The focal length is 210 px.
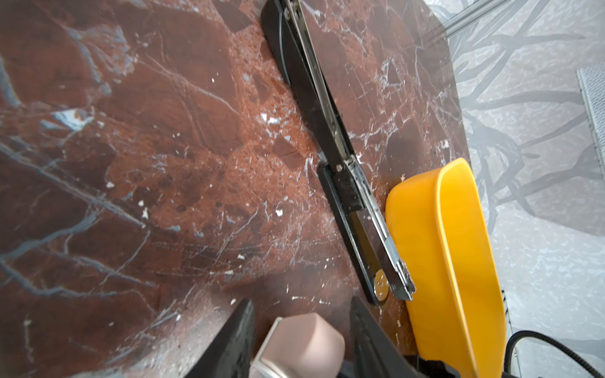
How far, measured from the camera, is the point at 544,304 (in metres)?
0.53

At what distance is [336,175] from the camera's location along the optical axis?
7.60 inches

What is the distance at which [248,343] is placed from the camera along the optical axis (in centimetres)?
8.7

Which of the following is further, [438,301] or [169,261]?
[438,301]

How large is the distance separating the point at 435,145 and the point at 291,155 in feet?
1.18

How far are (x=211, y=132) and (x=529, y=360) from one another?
895 millimetres

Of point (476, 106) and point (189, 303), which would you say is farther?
point (476, 106)

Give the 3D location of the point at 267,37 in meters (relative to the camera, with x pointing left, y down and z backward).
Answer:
(0.030, -0.121, -0.182)

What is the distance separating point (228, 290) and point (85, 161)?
0.10 m

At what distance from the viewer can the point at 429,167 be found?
37.9cm

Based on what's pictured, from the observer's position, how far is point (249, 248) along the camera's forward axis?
149 millimetres

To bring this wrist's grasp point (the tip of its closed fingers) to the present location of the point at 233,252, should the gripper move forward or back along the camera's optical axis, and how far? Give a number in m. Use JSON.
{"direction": "forward", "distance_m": 0.048}

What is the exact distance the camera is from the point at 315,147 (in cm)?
20.3

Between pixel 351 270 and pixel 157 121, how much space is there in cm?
19.5

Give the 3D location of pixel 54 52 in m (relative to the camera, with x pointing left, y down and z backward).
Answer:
(0.118, -0.061, -0.102)

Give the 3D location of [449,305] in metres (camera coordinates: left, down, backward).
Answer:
(-0.146, 0.109, -0.210)

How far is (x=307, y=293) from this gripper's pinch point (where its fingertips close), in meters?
0.09

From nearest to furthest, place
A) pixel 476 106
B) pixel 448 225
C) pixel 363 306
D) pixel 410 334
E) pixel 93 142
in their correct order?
pixel 363 306 → pixel 93 142 → pixel 410 334 → pixel 448 225 → pixel 476 106

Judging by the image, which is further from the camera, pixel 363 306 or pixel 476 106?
pixel 476 106

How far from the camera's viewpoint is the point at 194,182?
5.21 inches

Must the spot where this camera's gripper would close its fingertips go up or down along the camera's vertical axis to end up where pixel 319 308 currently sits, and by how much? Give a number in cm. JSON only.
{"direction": "down", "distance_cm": 4.4}

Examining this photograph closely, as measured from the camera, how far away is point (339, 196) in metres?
0.20

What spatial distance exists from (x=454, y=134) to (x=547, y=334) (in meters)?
0.53

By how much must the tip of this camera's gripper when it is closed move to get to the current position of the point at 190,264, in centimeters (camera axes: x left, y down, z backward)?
(6.4, -0.9, -3.1)

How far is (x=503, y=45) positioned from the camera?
567 millimetres

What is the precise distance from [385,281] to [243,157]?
0.19 metres

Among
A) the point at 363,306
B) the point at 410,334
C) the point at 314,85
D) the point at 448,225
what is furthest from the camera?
the point at 448,225
